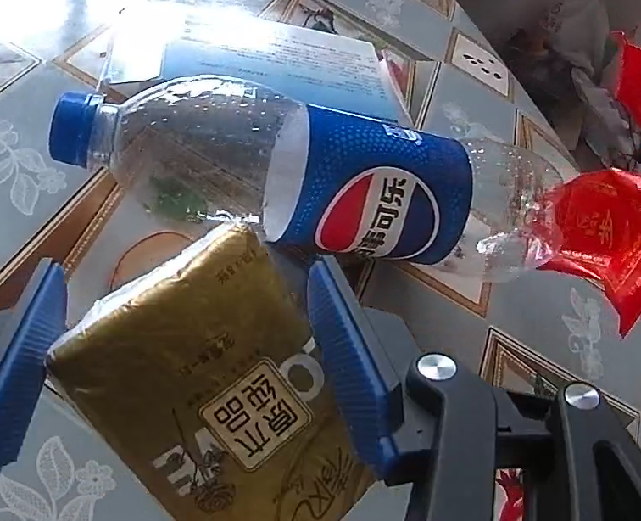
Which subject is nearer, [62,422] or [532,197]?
[62,422]

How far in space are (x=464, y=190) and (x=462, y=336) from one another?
8.0 cm

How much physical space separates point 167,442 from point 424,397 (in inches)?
2.00

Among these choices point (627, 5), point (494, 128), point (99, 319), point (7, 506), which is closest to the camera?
point (99, 319)

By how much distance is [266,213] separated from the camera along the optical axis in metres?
0.199

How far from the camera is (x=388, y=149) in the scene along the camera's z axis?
20.8 centimetres

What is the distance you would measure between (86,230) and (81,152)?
0.040m

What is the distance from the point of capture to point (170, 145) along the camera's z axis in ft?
0.595

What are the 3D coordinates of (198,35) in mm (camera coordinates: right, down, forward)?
(-63, -119, 253)

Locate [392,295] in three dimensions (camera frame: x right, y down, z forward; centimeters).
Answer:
(3.5, 1.8, 25.6)

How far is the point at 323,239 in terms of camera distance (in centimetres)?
21.4

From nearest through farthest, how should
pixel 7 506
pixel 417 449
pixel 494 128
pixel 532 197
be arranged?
pixel 417 449, pixel 7 506, pixel 532 197, pixel 494 128

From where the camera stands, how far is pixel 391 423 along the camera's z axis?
82 millimetres

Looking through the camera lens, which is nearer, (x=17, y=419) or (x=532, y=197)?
(x=17, y=419)

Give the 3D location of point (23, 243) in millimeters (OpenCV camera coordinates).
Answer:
(-122, -3, 193)

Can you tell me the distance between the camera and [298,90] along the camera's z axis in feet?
0.847

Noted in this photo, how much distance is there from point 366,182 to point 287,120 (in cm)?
3.9

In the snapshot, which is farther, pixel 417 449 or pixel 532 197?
pixel 532 197

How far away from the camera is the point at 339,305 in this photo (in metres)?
0.107

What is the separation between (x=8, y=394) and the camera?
0.242 ft

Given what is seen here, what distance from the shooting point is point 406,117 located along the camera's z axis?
278 millimetres

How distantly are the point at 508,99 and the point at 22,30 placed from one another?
14.46 inches

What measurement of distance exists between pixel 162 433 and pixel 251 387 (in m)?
0.021
